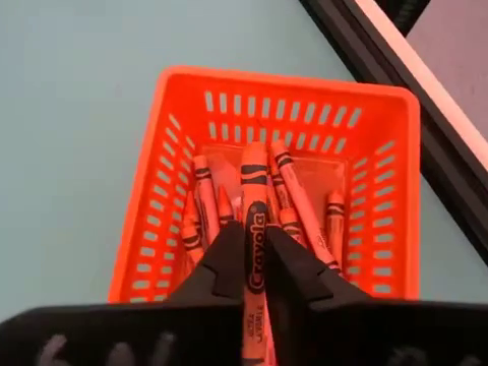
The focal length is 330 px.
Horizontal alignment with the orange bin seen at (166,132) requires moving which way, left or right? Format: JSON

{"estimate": "left"}

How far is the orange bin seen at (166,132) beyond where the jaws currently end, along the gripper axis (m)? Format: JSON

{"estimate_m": 0.056}

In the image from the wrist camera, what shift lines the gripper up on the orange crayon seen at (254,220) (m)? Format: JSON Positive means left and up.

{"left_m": 0.001, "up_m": 0.010}

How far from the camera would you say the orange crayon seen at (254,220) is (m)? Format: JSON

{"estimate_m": 0.102}

